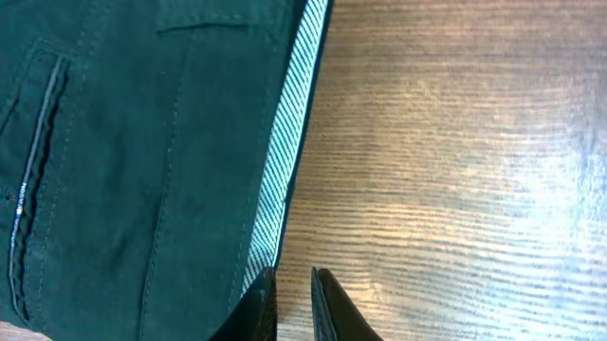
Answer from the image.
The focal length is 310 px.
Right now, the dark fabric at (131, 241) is 6.4cm from the gripper tips.
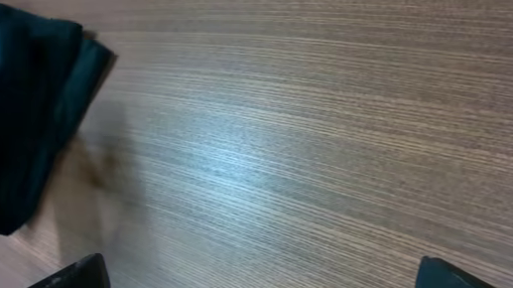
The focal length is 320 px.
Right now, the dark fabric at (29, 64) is 43.2cm from the gripper tips.
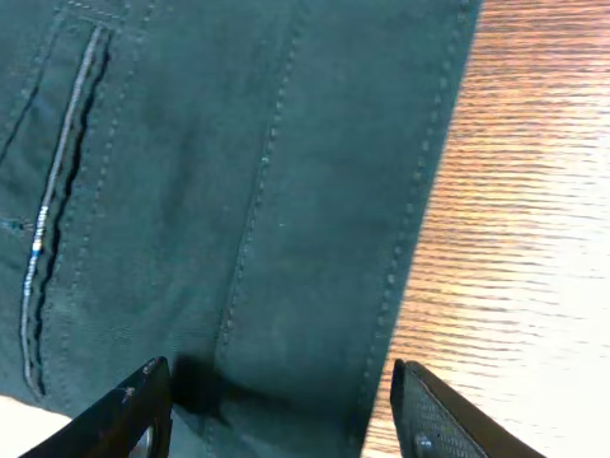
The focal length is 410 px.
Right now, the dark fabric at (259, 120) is 6.0cm from the gripper tips.
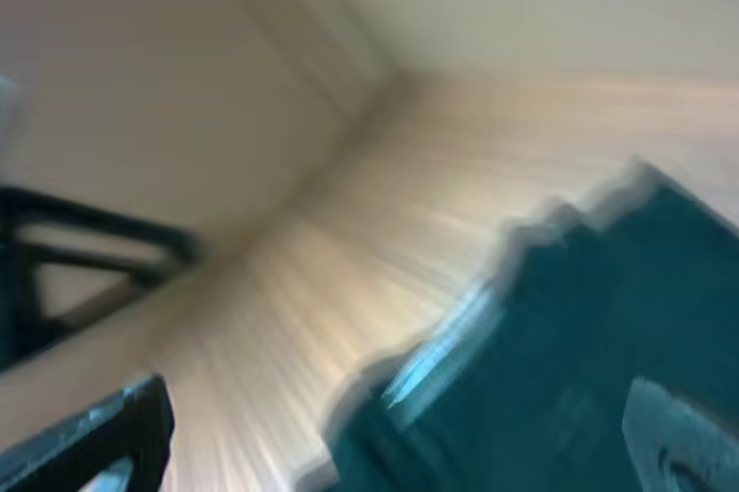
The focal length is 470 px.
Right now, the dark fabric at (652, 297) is 24.9cm from the gripper tips.
